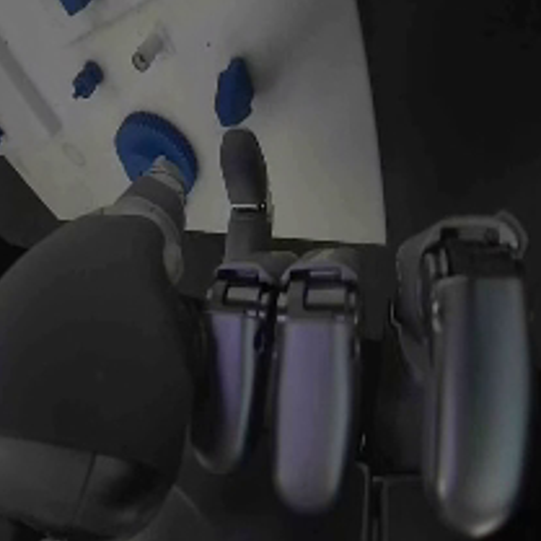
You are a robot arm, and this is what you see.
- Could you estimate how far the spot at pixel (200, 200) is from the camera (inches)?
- 9.9in
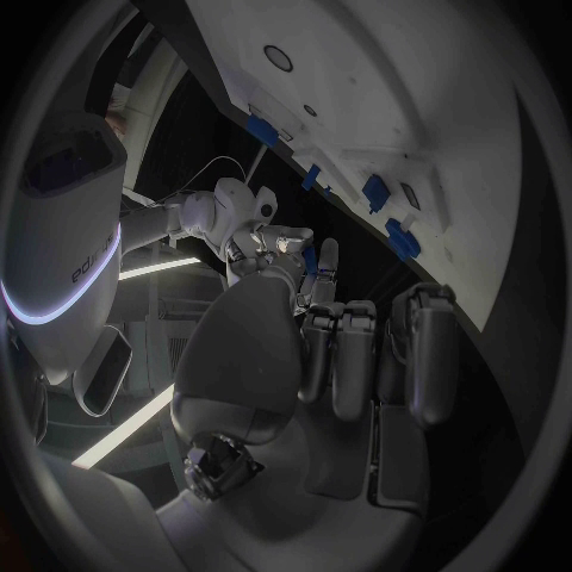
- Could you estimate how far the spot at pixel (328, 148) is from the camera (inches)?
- 6.9in
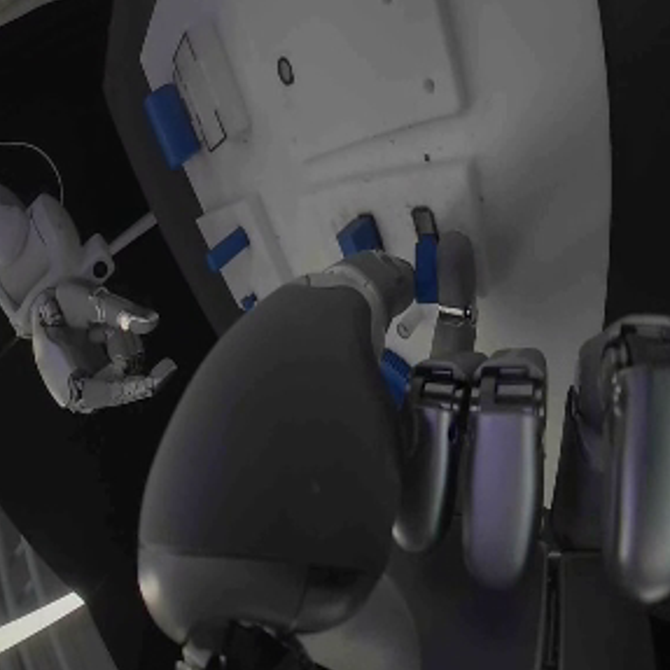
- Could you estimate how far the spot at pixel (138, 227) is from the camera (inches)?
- 45.0in
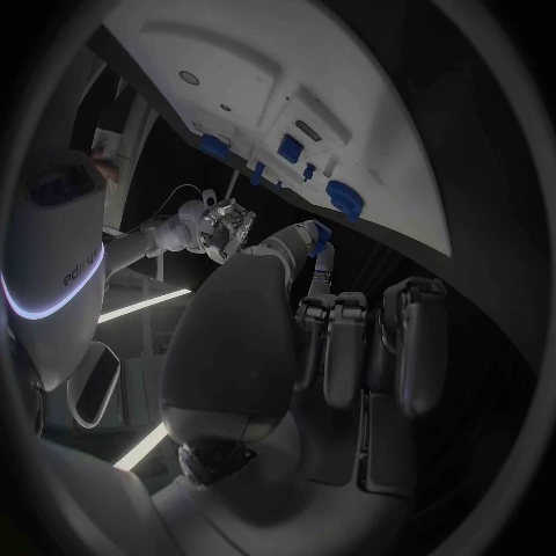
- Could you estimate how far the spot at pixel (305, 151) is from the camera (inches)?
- 6.0in
